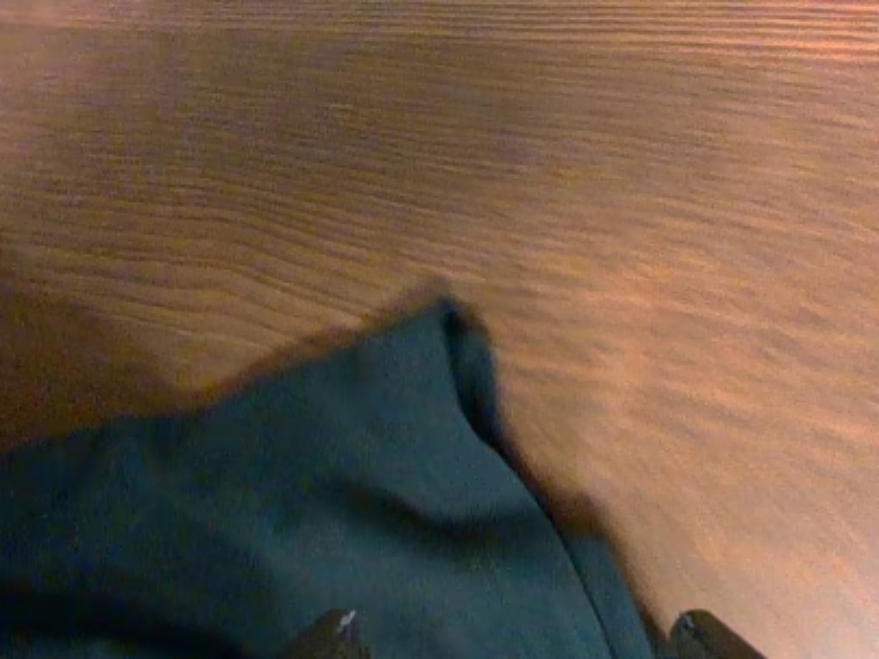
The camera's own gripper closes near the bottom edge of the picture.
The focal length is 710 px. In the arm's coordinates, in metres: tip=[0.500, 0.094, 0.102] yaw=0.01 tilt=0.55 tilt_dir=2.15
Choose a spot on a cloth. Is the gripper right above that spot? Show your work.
Cloth: pixel (72, 579)
Spot straight below the gripper: (637, 524)
Error right in the picture ≈ -0.193 m
Error up in the picture ≈ -0.028 m
Picture right, in the arm's axes = (cos(yaw), sin(yaw)) = (cos(0.01), sin(0.01)) = (1.000, 0.010)
Picture up, in the arm's axes = (-sin(yaw), cos(yaw)) = (-0.010, 1.000)
Move = error right × picture right + error up × picture up = -0.193 × (1.000, 0.010) + (-0.028) × (-0.010, 1.000) = (-0.193, -0.030) m
Target = tip + move = (0.500, 0.094) + (-0.193, -0.030) = (0.307, 0.064) m
Length of the move = √((-0.193)² + (-0.030)²) = 0.195 m
Lined up (within 0.02 m)? 0.195 ≥ 0.02, so no
